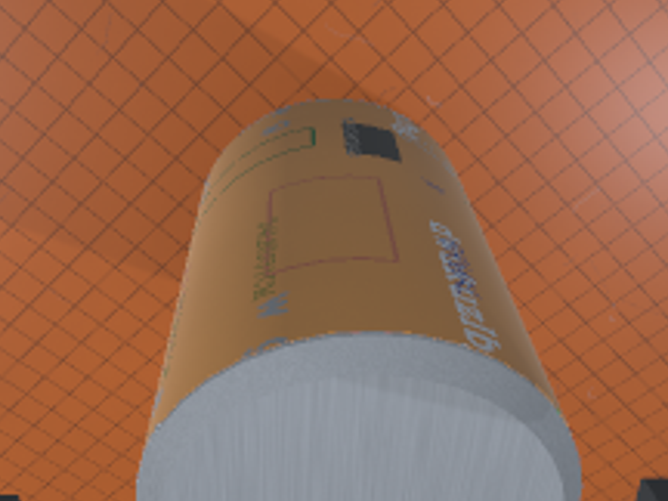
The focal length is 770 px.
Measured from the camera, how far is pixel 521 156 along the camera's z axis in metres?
0.212

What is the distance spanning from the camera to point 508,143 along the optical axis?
0.210m

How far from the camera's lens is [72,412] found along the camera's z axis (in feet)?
0.820

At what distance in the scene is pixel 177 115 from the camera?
0.201 metres

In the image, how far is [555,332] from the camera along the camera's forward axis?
0.796 ft

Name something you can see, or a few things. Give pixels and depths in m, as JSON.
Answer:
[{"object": "can", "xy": [351, 397], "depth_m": 0.109}]
